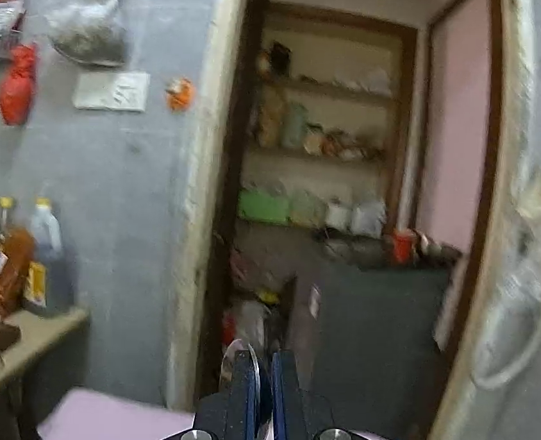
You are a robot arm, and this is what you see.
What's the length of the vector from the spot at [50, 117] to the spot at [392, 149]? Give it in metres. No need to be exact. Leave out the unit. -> 1.70
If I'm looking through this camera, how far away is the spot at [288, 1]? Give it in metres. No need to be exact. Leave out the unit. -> 1.94
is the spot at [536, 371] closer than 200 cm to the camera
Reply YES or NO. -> YES
